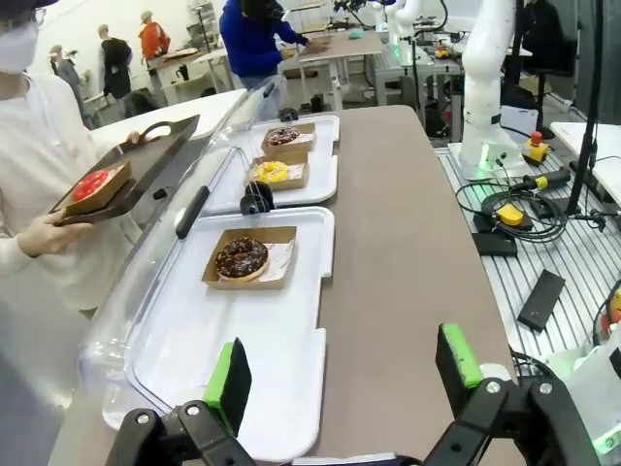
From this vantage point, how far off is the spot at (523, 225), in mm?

739

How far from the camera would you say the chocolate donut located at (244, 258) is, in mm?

574

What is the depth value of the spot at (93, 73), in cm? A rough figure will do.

380

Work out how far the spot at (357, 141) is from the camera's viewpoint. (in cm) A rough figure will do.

91

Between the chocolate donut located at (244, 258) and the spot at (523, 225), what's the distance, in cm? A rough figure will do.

65

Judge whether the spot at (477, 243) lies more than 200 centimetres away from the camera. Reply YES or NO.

NO.

